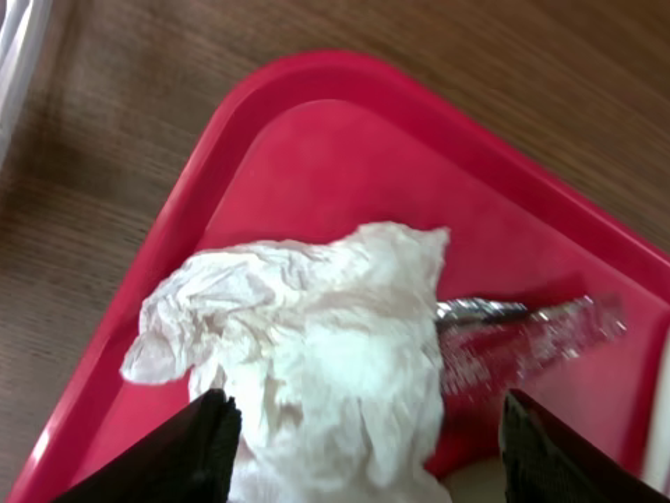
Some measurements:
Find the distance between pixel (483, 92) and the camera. The depth is 0.184 m.
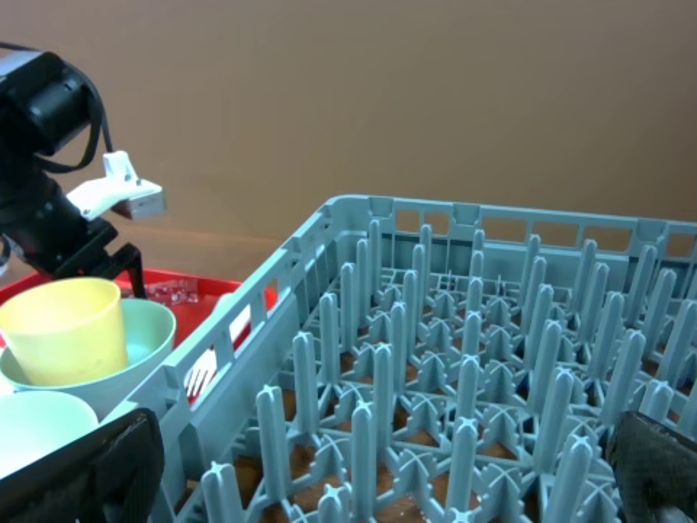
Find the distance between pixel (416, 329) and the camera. The depth is 0.438 m.
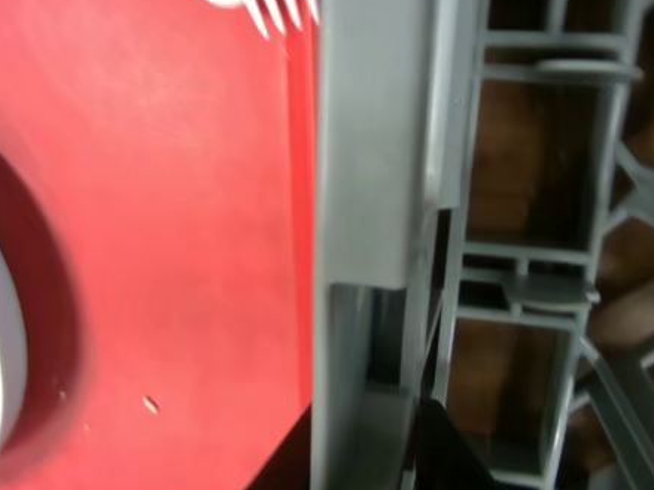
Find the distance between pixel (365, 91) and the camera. The depth is 0.050 m.
